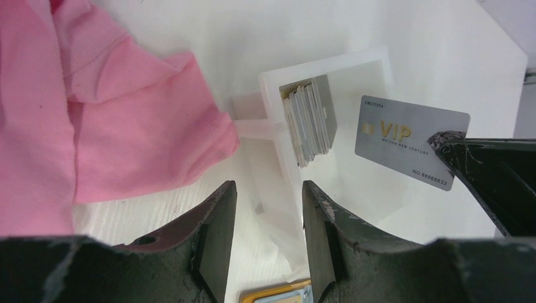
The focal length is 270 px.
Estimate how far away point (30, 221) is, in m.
0.15
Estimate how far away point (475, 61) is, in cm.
44.6
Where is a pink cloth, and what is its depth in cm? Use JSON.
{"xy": [116, 129], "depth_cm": 19.0}
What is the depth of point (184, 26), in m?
0.21
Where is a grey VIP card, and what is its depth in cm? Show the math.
Location: (402, 129)
Endpoints: (402, 173), (416, 104)
Size in the image = √((416 - 402)² + (173 - 104)²) = 70 px
Actual size ≈ 5.2 cm
Distance = focal length × actual size / size in the image = 270 × 5.2 / 70 = 20.1 cm
